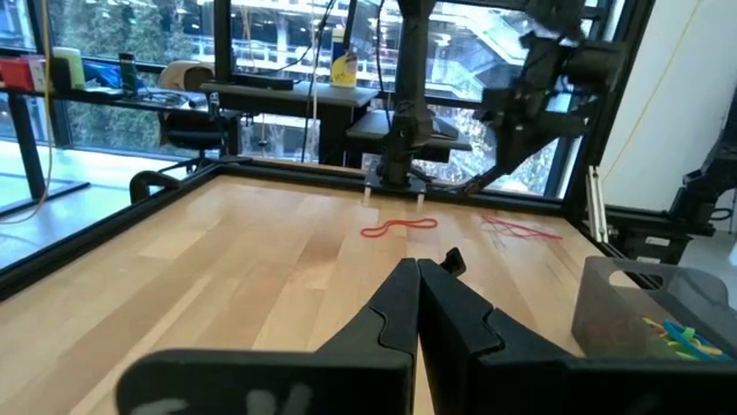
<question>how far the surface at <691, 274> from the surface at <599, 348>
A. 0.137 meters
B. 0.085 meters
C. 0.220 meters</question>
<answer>A</answer>
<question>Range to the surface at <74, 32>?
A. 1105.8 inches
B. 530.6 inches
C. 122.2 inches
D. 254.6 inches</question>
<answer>C</answer>
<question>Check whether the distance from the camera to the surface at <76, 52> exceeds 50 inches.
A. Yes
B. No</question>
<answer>A</answer>
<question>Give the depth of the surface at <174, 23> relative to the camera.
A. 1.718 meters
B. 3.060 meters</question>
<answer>B</answer>
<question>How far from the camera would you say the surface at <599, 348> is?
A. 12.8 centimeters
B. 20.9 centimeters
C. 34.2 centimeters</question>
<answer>C</answer>
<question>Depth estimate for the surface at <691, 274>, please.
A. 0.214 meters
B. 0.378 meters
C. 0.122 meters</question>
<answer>B</answer>
